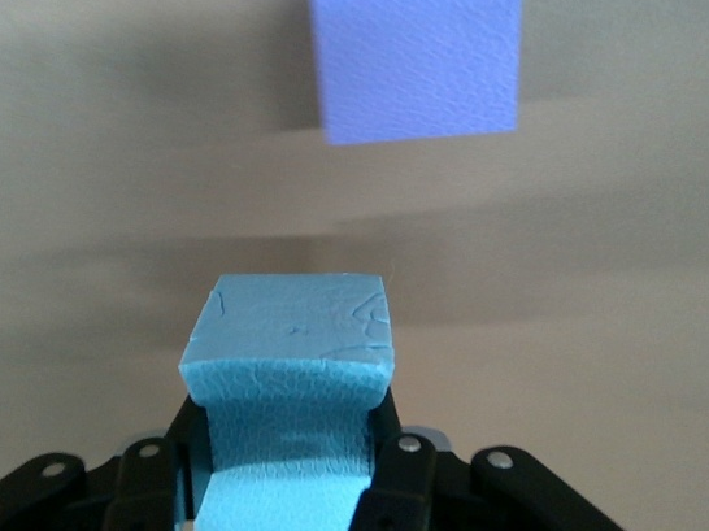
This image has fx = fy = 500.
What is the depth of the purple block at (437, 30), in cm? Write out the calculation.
Real span ≈ 6.1 cm
Edges: (314, 42), (521, 22)
Span in the image = √((521 − 314)² + (42 − 22)²) = 208 px
Distance = focal length × real span / span in the image = 500 × 6.1 / 208 = 14.7 cm
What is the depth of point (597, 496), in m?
0.31
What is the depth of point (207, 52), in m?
0.21
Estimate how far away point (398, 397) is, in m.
0.28
